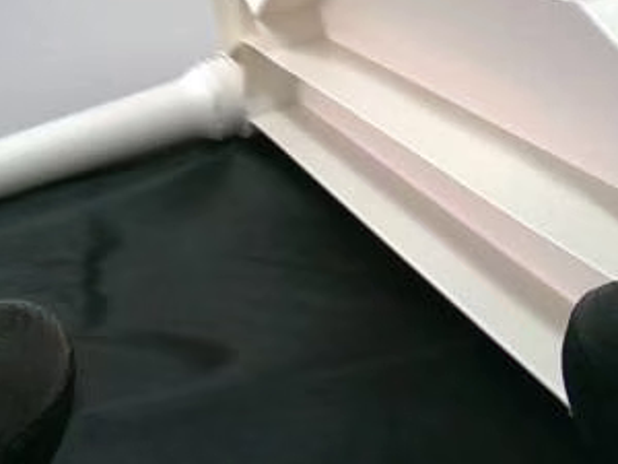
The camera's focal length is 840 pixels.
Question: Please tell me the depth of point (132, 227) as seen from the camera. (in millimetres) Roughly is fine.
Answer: Close to 438 millimeters.

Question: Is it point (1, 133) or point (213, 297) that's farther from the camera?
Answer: Point (1, 133) lies farther out.

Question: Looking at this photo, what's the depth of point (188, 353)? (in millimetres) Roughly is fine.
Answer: It's roughly 334 millimeters from the lens.

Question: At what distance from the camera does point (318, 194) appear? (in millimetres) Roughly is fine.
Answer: The depth is 439 millimeters.

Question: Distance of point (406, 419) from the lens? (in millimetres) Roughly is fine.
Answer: Roughly 285 millimeters from the viewpoint.

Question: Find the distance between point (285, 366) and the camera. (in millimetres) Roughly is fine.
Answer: That's 319 millimeters.

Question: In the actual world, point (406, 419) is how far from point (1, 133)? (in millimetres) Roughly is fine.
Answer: It's about 395 millimeters.

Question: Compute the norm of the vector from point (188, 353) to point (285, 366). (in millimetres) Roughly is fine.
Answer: They're about 42 millimeters apart.

